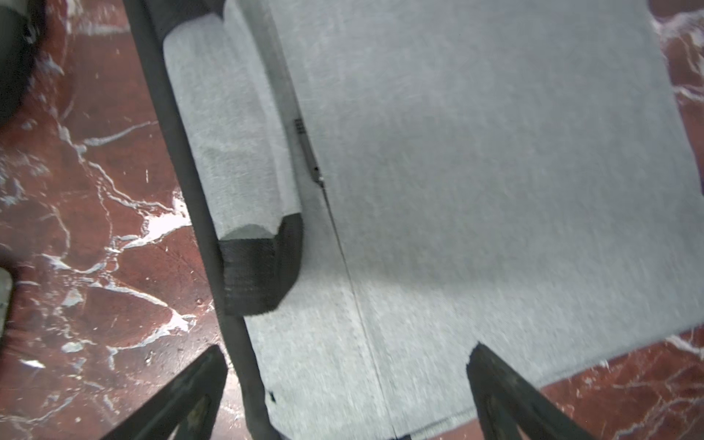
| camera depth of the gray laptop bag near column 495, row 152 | 6.0 inches. |
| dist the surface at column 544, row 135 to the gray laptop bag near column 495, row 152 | 1.3 inches. |
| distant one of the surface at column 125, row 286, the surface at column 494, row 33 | The surface at column 125, row 286. |
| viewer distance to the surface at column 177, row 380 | 3.0 inches. |
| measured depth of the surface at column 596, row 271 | 6.2 inches. |
